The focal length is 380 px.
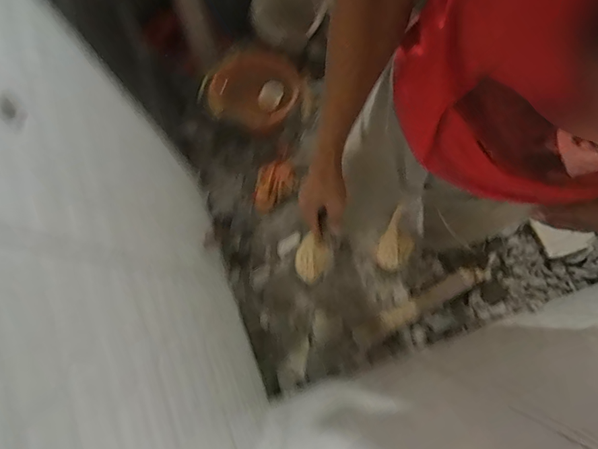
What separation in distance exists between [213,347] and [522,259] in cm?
116.1

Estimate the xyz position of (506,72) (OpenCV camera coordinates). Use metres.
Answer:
(0.174, -0.127, 0.315)

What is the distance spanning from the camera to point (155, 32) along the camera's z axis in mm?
1601

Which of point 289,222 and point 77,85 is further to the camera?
point 289,222

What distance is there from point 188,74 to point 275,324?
1367 mm

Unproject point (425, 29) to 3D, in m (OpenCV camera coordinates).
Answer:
(0.136, -0.211, 0.406)

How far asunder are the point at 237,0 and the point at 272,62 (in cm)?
53.6

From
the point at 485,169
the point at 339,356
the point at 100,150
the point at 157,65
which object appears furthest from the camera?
the point at 157,65

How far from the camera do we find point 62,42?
62.6 cm

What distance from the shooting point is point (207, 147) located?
1.424m

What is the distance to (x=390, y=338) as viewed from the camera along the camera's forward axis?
50.39 inches

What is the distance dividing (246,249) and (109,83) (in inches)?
28.42

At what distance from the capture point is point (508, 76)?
315 mm

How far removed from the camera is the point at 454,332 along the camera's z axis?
4.228 ft

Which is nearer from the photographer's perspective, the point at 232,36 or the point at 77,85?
the point at 77,85

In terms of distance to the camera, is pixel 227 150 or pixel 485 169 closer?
pixel 485 169

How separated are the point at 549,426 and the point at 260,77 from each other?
1362 mm

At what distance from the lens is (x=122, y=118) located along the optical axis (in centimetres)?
82.3

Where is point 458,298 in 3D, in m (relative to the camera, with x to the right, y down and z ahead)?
(0.556, 0.260, 1.312)

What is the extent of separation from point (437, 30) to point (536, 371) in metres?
0.677

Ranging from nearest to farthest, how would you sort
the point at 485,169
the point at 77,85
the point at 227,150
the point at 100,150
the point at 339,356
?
the point at 485,169 → the point at 77,85 → the point at 100,150 → the point at 339,356 → the point at 227,150

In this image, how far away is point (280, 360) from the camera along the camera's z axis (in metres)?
1.296

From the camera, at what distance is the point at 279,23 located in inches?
59.98
